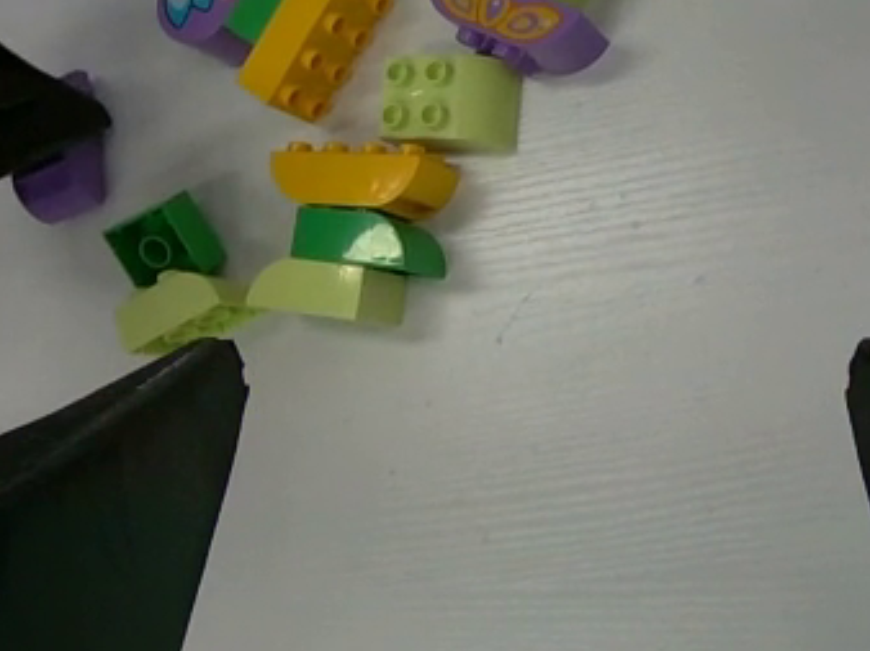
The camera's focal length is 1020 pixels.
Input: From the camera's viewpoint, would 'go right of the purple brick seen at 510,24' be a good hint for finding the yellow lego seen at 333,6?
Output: no
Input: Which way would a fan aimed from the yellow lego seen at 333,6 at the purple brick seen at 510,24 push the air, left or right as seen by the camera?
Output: right
